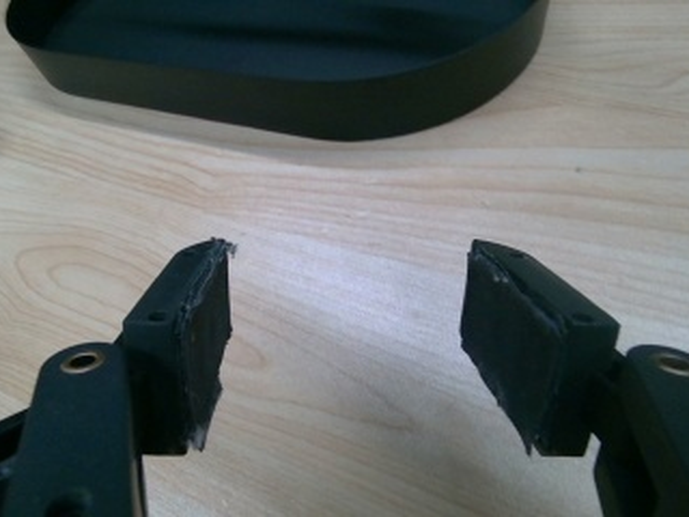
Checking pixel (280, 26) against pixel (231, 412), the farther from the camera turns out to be pixel (280, 26).
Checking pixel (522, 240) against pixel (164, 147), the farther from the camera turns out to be pixel (164, 147).
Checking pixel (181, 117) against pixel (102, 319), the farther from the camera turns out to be pixel (181, 117).
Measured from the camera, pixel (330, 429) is 131 millimetres away.
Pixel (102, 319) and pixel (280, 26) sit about 173 millimetres from each other.
